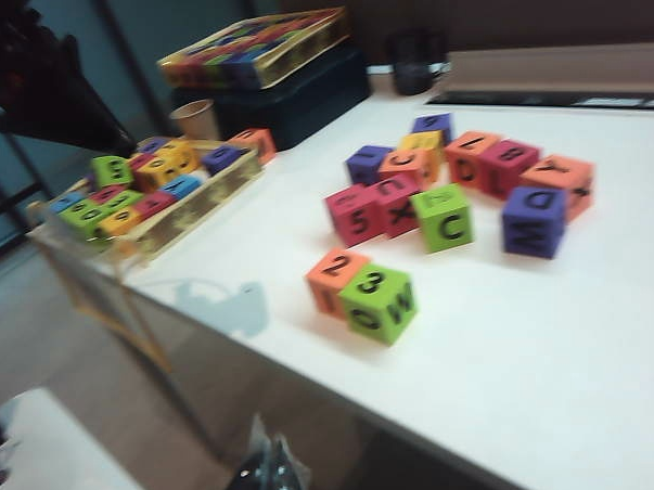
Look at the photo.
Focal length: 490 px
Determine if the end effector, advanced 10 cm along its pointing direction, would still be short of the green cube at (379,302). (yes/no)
yes

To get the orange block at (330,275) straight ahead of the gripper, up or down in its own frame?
Move the gripper down.

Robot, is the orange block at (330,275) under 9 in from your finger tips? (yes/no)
no

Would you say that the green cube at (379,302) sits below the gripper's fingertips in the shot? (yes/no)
No.

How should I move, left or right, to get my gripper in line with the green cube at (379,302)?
Hmm, right.

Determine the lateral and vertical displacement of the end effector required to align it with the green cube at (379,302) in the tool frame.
It's 5.9 cm right and 18.1 cm down.

